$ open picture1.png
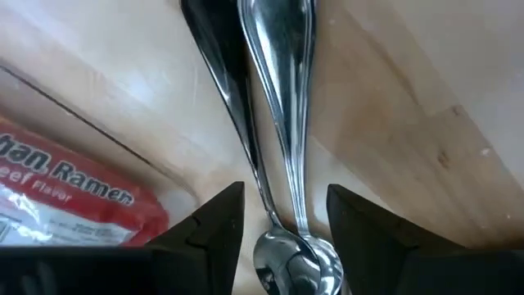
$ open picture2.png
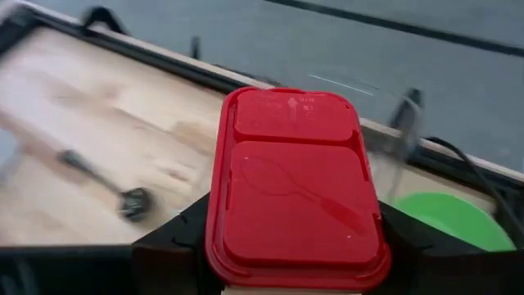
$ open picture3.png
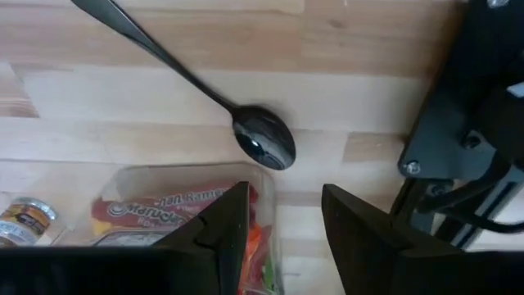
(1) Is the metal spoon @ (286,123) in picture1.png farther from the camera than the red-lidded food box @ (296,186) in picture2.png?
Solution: yes
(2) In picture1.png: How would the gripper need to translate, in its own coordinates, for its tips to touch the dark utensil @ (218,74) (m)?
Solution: left 0.025 m; up 0.048 m; back 0.006 m
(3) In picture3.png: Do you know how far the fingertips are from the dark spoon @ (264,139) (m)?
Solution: 0.079 m
